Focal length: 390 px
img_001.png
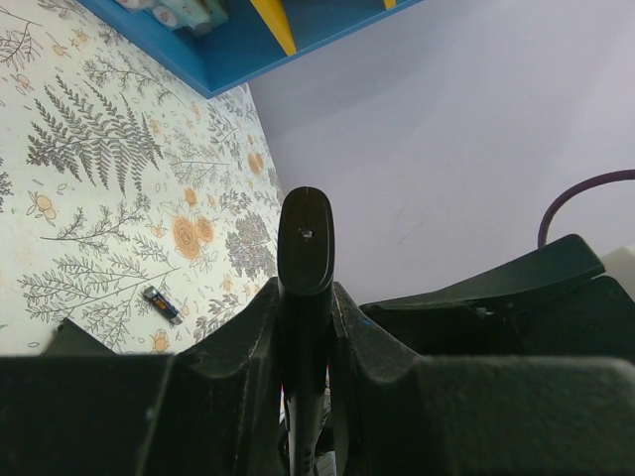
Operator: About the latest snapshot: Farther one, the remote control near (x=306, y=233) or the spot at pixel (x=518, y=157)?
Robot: The spot at pixel (x=518, y=157)
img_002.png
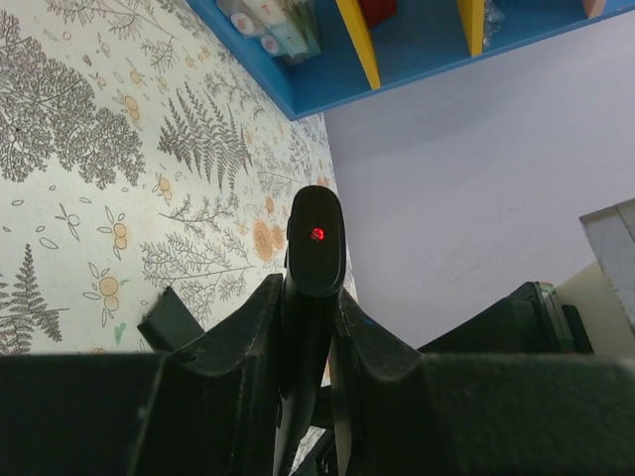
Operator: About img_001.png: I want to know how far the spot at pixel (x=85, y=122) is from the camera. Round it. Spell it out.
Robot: Thirty-one centimetres
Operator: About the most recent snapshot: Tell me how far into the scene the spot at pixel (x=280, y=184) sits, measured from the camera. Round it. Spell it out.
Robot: Fifty centimetres
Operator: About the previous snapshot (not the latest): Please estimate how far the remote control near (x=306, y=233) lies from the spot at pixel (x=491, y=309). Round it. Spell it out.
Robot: Twelve centimetres
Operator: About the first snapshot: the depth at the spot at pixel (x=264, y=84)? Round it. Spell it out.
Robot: Eighty centimetres
